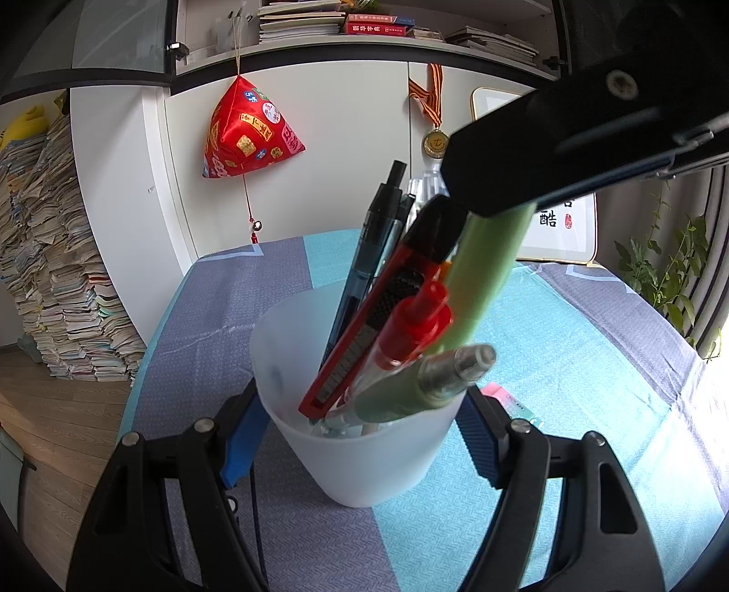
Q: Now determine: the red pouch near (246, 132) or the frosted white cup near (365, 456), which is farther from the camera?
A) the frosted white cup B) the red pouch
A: B
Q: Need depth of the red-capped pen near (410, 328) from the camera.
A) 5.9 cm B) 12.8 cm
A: A
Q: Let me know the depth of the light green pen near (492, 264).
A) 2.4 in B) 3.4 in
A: A
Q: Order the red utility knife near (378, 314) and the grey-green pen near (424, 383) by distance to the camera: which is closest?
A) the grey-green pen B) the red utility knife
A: A
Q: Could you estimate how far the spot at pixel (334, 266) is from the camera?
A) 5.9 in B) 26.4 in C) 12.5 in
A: C
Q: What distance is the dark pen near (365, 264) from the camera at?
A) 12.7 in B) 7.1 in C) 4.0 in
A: C
